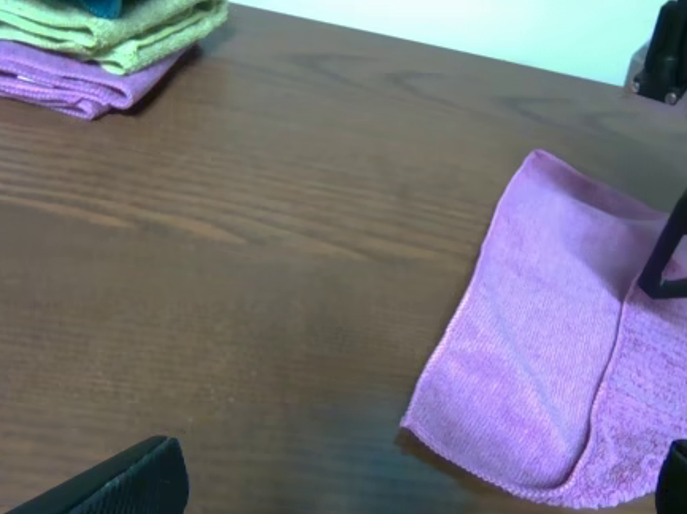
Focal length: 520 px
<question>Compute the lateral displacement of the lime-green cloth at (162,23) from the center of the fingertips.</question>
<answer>left: 194 millimeters</answer>
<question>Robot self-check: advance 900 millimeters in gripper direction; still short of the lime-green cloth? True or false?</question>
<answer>false</answer>
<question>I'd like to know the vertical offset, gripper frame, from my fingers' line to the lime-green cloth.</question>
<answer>up: 79 millimeters</answer>
